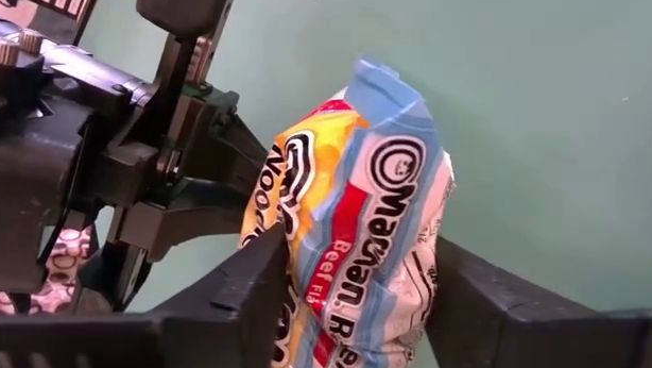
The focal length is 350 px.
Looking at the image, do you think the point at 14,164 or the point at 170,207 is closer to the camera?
the point at 14,164

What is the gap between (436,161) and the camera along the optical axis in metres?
0.08

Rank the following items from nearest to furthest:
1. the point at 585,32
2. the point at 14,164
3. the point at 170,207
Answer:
the point at 14,164, the point at 585,32, the point at 170,207

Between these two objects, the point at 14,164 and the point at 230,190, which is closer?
the point at 14,164

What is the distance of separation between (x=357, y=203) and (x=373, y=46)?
0.398ft

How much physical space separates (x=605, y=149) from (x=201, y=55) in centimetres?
14.3

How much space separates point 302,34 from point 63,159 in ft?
0.49

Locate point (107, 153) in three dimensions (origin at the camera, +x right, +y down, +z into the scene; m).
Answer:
(-0.076, -0.011, 0.119)

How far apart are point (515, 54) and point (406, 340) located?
4.33 inches

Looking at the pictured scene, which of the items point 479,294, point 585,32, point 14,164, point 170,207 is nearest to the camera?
point 479,294

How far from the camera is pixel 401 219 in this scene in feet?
0.26

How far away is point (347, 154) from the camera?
7.6 centimetres

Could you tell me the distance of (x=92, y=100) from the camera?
117 millimetres

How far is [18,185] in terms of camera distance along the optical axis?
0.10m

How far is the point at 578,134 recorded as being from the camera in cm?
11.3

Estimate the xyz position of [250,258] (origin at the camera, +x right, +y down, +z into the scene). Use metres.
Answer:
(-0.018, 0.017, 0.080)

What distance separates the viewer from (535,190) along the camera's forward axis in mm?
119

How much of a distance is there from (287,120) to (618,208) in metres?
0.16

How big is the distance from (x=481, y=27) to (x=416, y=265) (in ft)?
0.36

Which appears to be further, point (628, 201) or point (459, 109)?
point (459, 109)

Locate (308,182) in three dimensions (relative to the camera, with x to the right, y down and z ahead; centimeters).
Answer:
(-0.4, 0.0, 8.5)

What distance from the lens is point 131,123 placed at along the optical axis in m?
0.13

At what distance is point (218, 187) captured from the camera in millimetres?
161
